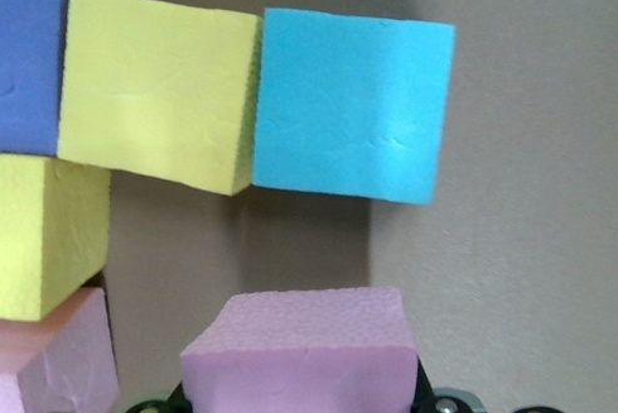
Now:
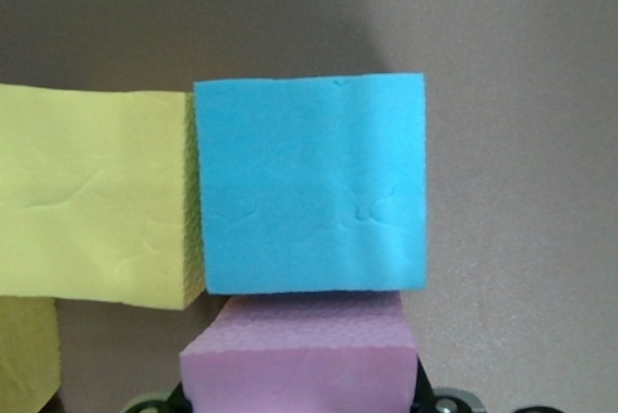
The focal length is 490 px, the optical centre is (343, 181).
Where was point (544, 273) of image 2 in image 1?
[533, 225]
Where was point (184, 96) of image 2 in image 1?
[256, 19]
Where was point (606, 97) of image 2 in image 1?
[612, 77]
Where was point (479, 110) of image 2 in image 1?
[499, 74]
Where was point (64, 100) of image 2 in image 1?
[157, 9]
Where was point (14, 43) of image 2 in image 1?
out of view
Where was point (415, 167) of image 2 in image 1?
[436, 103]
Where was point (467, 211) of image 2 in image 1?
[474, 161]
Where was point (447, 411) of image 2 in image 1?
on the gripper
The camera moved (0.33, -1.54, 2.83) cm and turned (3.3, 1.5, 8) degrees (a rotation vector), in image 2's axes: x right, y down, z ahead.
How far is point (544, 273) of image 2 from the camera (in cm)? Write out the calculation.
Same point in image 1: (533, 225)
Lens distortion: small
With the camera's turn undone = (533, 225) rotated by (-3.3, -1.5, -8) degrees = (526, 227)
Disparity in y = 227 − 273 = -46 px
Pixels from centre = 227 − 181 = 46 px
Depth = (focal length × move down − pixels from centre × move ahead) ÷ disparity = (490 × (-1.54) − 46 × 2.83) ÷ (-46) = (-754.6 − 130.18) ÷ (-46) = -884.78 ÷ (-46) = 19.2 cm
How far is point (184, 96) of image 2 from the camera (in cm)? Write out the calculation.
Same point in image 1: (256, 19)
Lens distortion: small
With the camera's turn undone = (256, 19) rotated by (-3.3, -1.5, -8) degrees = (225, 63)
Disparity in x = 225 − 184 = 41 px
Pixels from centre = 225 − 343 = -118 px
Depth = (focal length × move right − pixels from centre × move ahead) ÷ disparity = (490 × 0.33 − (-118) × 2.83) ÷ 41 = (161.7 − (-333.94)) ÷ 41 = 495.64 ÷ 41 = 12.1 cm
